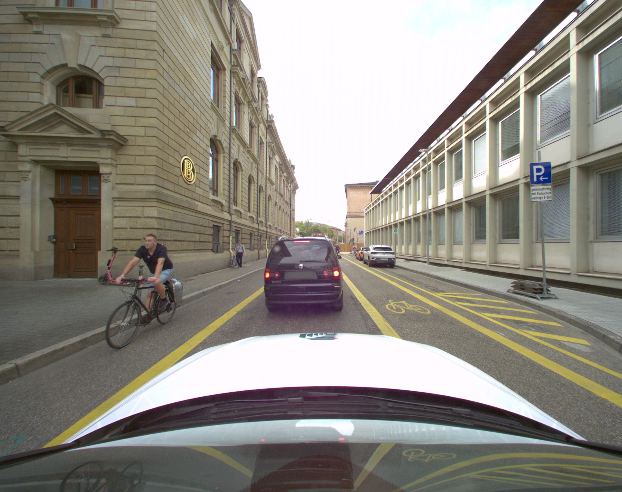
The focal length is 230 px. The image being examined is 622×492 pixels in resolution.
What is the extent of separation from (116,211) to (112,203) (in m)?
0.31

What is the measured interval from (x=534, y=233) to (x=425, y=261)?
9.81 meters

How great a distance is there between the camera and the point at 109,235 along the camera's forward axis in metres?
8.10

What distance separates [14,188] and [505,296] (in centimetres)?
1651

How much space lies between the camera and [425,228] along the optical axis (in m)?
19.3

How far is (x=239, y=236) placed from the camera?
1766 cm

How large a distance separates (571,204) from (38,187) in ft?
59.5

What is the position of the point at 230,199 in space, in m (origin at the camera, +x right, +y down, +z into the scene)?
(-5.63, -2.94, 15.50)

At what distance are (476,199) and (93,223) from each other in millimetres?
17887

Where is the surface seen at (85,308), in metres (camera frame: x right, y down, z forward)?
(-5.07, 1.39, 5.15)

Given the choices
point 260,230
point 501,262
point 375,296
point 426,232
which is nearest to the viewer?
point 375,296

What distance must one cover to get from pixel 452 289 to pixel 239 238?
14319 mm

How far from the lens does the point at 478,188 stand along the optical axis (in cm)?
1282

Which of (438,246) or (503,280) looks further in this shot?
(438,246)

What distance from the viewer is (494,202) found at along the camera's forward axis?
11.5 metres

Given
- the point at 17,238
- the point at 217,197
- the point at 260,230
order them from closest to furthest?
the point at 17,238
the point at 217,197
the point at 260,230

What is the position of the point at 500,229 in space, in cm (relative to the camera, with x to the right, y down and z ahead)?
(893, -73, 1123)

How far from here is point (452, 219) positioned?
15.4m

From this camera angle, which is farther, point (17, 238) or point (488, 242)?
point (488, 242)

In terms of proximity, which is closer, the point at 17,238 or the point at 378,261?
the point at 17,238

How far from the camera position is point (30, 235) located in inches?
312

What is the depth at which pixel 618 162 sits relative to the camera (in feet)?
22.2

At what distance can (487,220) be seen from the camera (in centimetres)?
1164
